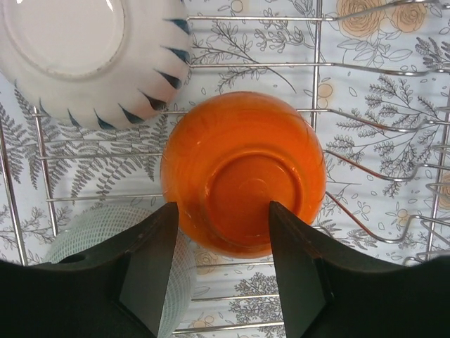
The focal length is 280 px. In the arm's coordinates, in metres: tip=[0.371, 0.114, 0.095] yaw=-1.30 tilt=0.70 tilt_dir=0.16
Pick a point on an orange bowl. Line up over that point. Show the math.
Orange bowl: pixel (242, 151)
Where the gripper would land: (222, 207)
Gap right in the image ≈ 0.010 m
Gap up in the image ≈ 0.031 m
Image right, in the arm's axes = (cos(yaw), sin(yaw)) = (cos(-1.30), sin(-1.30)) = (0.267, -0.964)
Image up, in the arm's axes = (-sin(yaw), cos(yaw)) = (0.964, 0.267)
Move = gap right × image right + gap up × image up = 0.010 × (0.267, -0.964) + 0.031 × (0.964, 0.267) = (0.033, -0.001) m
New position = tip + move = (0.371, 0.114) + (0.033, -0.001) = (0.404, 0.113) m
Length of the move = √(0.033² + (-0.001)²) = 0.033 m
Already lined up (within 0.02 m)? 0.033 ≥ 0.02, so no
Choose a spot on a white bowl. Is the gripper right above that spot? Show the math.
White bowl: pixel (97, 63)
Where the gripper would land: (222, 207)
Gap right in the image ≈ -0.060 m
Gap up in the image ≈ 0.073 m
Image right, in the arm's axes = (cos(yaw), sin(yaw)) = (cos(-1.30), sin(-1.30)) = (0.267, -0.964)
Image up, in the arm's axes = (-sin(yaw), cos(yaw)) = (0.964, 0.267)
Move = gap right × image right + gap up × image up = -0.060 × (0.267, -0.964) + 0.073 × (0.964, 0.267) = (0.054, 0.077) m
New position = tip + move = (0.371, 0.114) + (0.054, 0.077) = (0.425, 0.191) m
Length of the move = √(0.054² + 0.077²) = 0.094 m
Lined up (within 0.02 m)? 0.094 ≥ 0.02, so no
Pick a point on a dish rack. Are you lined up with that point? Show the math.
Dish rack: pixel (430, 221)
Where the gripper would land: (222, 207)
Gap right in the image ≈ 0.202 m
Gap up in the image ≈ -0.046 m
Image right, in the arm's axes = (cos(yaw), sin(yaw)) = (cos(-1.30), sin(-1.30)) = (0.267, -0.964)
Image up, in the arm's axes = (-sin(yaw), cos(yaw)) = (0.964, 0.267)
Move = gap right × image right + gap up × image up = 0.202 × (0.267, -0.964) + (-0.046) × (0.964, 0.267) = (0.010, -0.207) m
New position = tip + move = (0.371, 0.114) + (0.010, -0.207) = (0.381, -0.093) m
Length of the move = √(0.010² + (-0.207)²) = 0.207 m
Lined up (within 0.02 m)? 0.207 ≥ 0.02, so no
